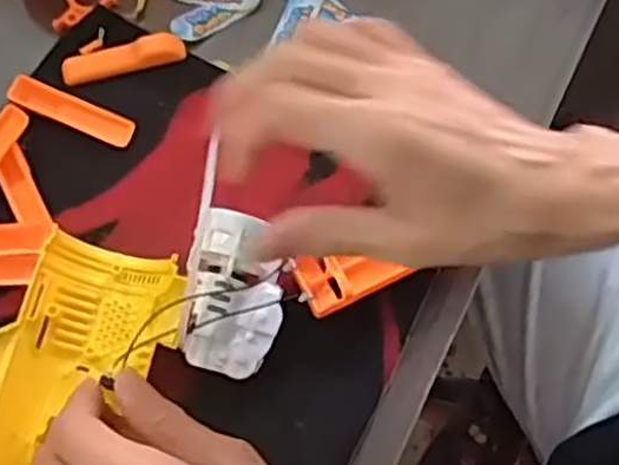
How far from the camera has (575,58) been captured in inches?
17.43

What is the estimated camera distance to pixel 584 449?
441mm

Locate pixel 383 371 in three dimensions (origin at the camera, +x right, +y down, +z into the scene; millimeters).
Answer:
(34, 63, 371)

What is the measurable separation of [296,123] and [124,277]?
5.60 inches

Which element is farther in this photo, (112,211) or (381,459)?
(112,211)

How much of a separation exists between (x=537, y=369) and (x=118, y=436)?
301mm

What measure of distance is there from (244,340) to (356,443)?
68 mm

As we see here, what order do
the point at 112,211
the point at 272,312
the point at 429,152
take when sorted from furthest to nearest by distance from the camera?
the point at 112,211, the point at 272,312, the point at 429,152

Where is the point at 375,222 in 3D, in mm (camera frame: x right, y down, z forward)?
(24, -4, 292)

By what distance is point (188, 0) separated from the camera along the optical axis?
0.44 metres

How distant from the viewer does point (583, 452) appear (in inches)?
17.28

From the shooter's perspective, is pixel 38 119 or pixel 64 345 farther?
pixel 38 119

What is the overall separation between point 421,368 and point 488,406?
0.23 m

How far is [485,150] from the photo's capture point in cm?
28.8

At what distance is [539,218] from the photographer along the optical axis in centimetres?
29.0

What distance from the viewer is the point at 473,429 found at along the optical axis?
22.78 inches

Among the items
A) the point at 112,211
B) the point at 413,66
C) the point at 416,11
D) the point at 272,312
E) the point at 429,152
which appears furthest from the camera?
the point at 416,11

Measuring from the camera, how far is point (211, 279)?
360 mm

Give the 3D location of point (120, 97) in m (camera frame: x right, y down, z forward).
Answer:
(-0.097, -0.069, 0.421)

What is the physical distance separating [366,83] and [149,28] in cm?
18.1

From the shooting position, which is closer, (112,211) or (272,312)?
(272,312)

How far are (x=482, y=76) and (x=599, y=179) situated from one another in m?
0.18

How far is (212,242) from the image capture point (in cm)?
35.7
